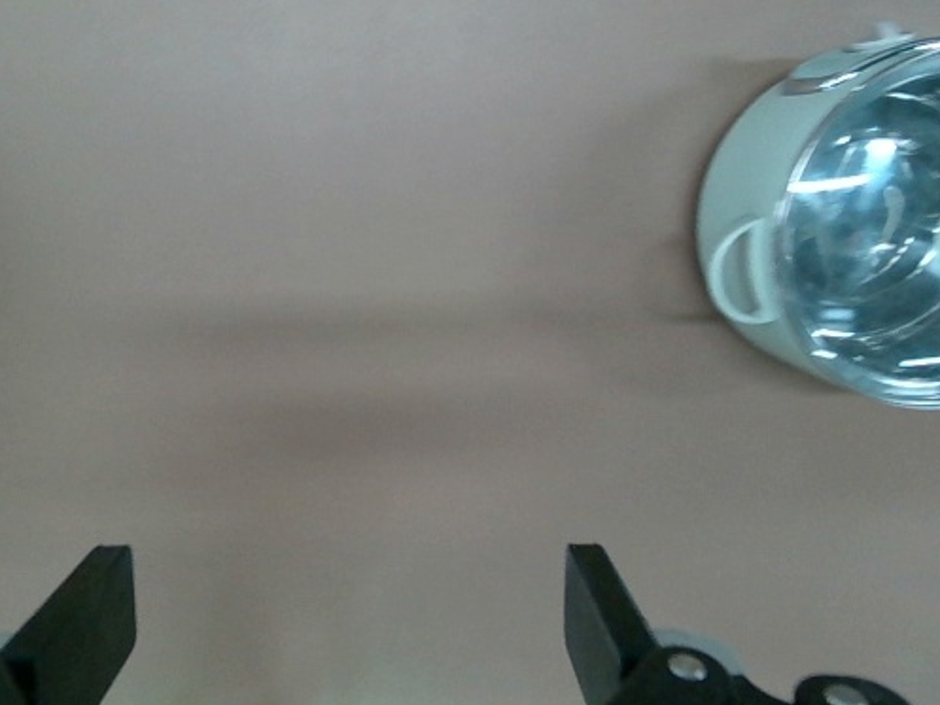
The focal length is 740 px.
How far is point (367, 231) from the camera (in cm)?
59.3
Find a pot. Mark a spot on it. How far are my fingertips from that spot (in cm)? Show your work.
Where the fingertips would meet: pixel (351, 561), depth: about 16.4 cm
Pot: pixel (863, 248), depth: about 57.2 cm
Forward = object depth - fingertip depth = 57.2 - 16.4 = 40.8 cm
Right of the fingertips: about 37.7 cm
Down from the fingertips: about -9.0 cm
Distance = sqrt(forward^2 + right^2 + down^2) = sqrt(40.8^2 + 37.7^2 + (-9.0)^2) = 56.3 cm
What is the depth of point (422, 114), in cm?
57.7
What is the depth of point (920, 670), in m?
0.688
